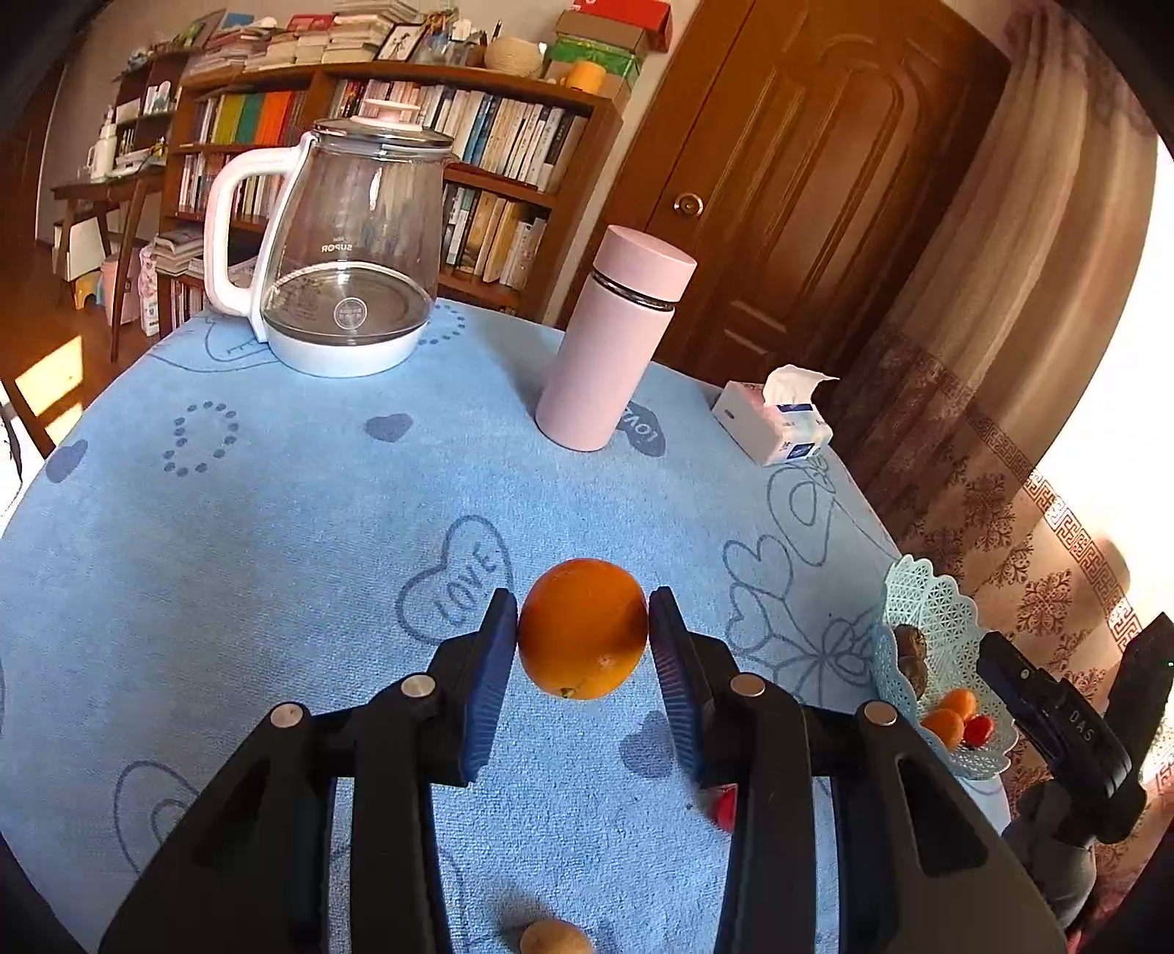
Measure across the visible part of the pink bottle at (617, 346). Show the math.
Actual size ≈ 6.2 cm
Edges: (569, 323), (649, 361)
Apparent size = √((649 − 569)² + (361 − 323)²) = 89 px
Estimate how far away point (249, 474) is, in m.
0.20
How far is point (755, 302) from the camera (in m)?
1.11
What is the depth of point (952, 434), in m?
0.76
